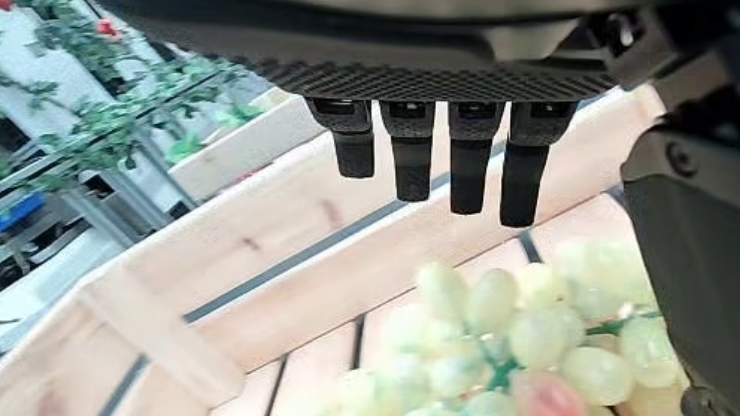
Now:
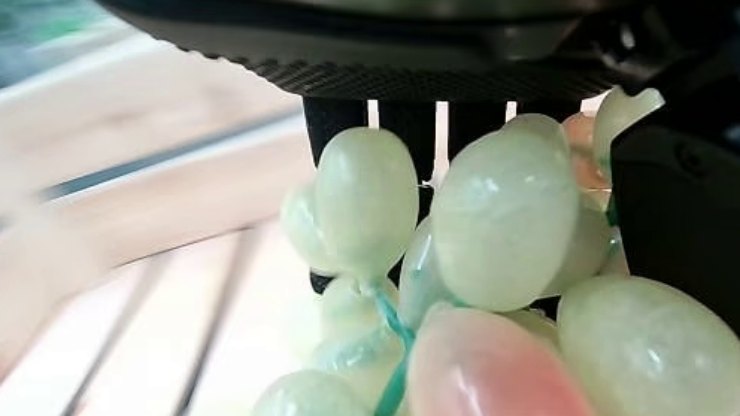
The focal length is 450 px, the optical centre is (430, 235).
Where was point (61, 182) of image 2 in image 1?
[203, 303]
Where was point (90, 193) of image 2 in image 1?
[226, 308]
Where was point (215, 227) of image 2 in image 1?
[334, 320]
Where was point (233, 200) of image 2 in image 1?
[346, 295]
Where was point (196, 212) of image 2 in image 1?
[315, 310]
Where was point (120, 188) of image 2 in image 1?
[250, 300]
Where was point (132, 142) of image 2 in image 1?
[256, 258]
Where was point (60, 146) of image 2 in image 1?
[199, 272]
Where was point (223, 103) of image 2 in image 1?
[328, 211]
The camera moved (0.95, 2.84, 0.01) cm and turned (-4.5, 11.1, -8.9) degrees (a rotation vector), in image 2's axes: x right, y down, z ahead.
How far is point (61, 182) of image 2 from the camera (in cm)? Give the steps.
In image 1: (203, 303)
Lens distortion: small
Without the rotation = (203, 303) rotated by (4.5, -11.1, 8.9) degrees = (76, 226)
Disparity in y = 226 - 182 = 44 px
Pixels from centre = 226 - 235 = -9 px
Depth = (focal length * move down - pixels from centre * move ahead) / disparity = (450 * 2.84 - (-9) * 0.01) / 44 = (1278 - (-0.09)) / 44 = 1278.09 / 44 = 29.0 cm
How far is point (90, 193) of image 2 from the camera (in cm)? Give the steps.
In image 1: (226, 308)
Lens distortion: small
Without the rotation = (226, 308) rotated by (4.5, -11.1, 8.9) degrees = (104, 235)
Disparity in y = 235 - 193 = 42 px
Pixels from centre = 235 - 235 = 0 px
Depth = (focal length * move down - pixels from centre * move ahead) / disparity = (450 * 2.84 - 0 * 0.01) / 42 = (1278 - 0) / 42 = 1278 / 42 = 30.4 cm
